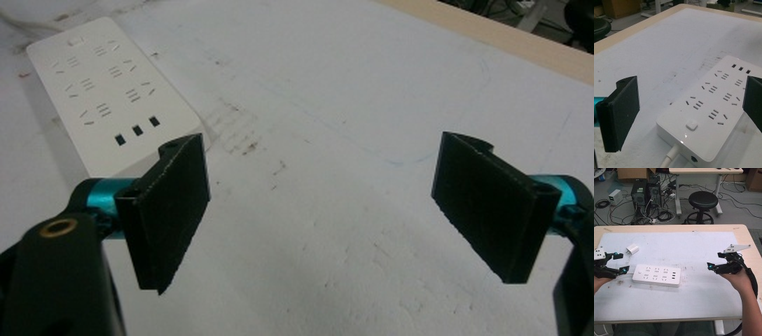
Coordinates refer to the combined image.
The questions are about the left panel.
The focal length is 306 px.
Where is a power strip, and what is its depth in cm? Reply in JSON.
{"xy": [111, 84], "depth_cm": 26.4}
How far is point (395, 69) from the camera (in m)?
0.30
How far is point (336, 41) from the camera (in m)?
0.34
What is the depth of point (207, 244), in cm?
20.9
